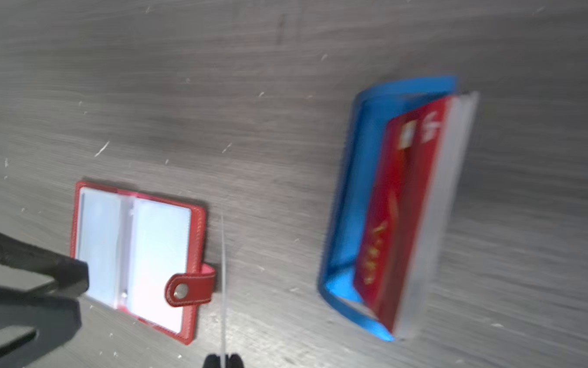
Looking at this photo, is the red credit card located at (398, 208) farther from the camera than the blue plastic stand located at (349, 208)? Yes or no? no
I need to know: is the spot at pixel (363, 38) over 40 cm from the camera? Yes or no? no
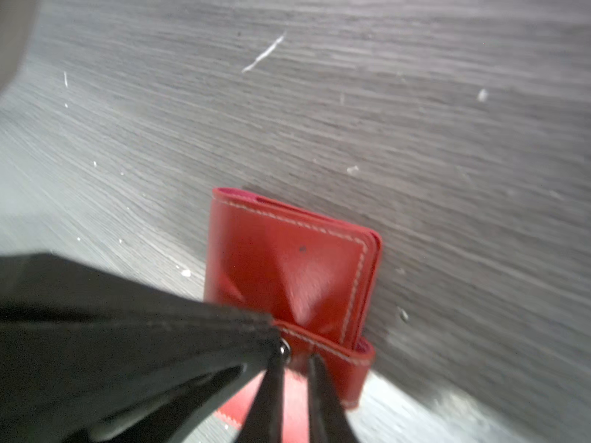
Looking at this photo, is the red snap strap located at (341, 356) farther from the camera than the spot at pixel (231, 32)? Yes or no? no
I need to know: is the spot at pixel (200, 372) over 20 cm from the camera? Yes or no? no
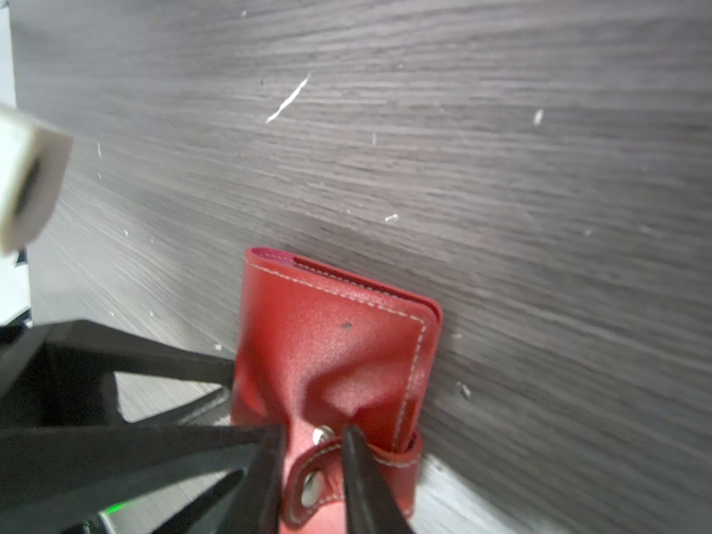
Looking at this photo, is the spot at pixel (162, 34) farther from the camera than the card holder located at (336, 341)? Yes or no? yes
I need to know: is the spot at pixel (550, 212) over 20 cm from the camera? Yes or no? no
